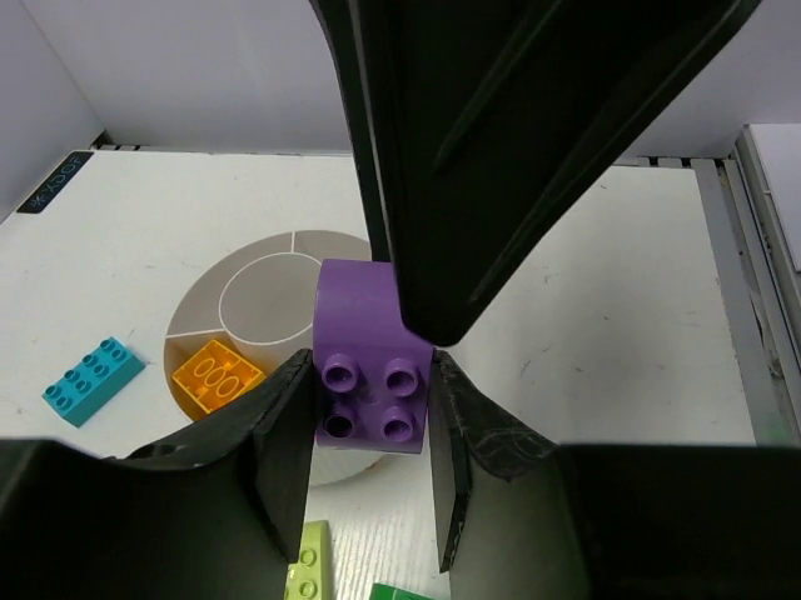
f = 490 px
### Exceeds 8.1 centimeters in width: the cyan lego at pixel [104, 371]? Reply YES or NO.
NO.

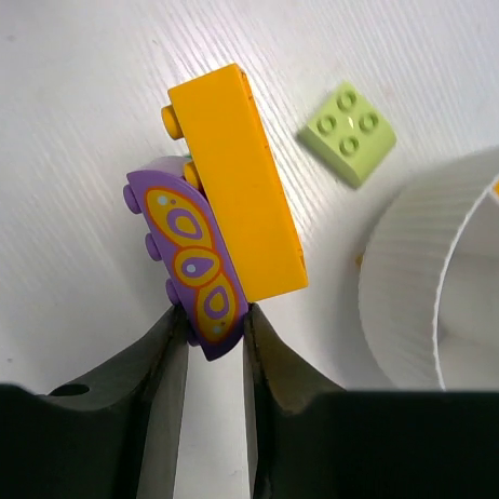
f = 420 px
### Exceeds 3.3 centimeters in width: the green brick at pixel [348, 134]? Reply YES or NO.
YES.

